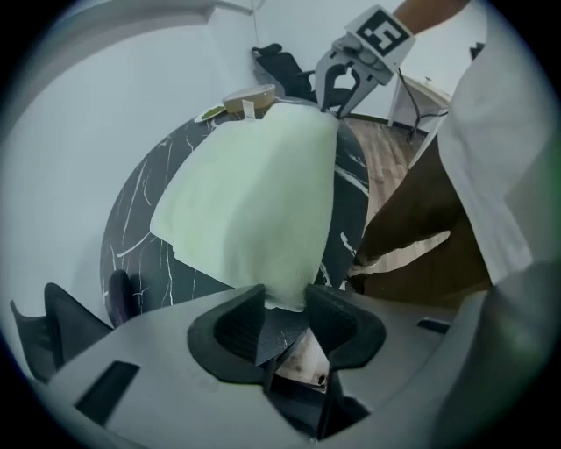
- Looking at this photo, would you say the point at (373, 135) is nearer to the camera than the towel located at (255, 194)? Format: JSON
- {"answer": false}
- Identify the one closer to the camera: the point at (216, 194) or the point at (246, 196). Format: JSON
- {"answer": "point at (246, 196)"}
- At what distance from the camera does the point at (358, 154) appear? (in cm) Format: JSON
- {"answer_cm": 17.7}
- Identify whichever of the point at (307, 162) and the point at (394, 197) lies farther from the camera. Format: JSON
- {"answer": "point at (394, 197)"}
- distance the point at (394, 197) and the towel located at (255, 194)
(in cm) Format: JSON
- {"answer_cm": 39.4}
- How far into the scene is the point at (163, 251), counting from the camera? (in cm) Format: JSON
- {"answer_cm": 16.1}
